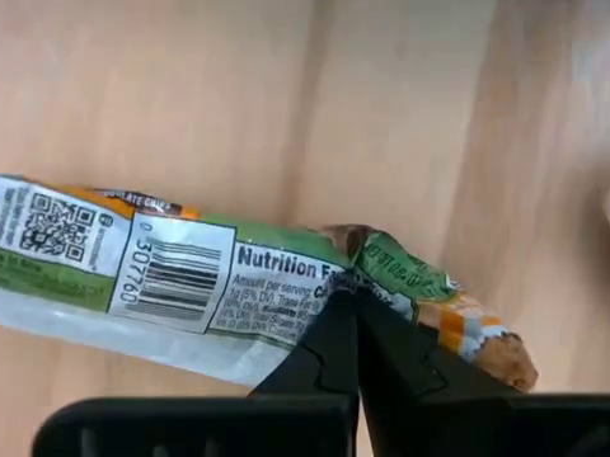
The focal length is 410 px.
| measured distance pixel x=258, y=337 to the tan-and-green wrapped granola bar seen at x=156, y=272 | 1.1in. |
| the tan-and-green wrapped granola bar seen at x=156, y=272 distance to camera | 3.5in. |
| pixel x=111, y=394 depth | 4.2in. |
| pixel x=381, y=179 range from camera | 4.0in. |
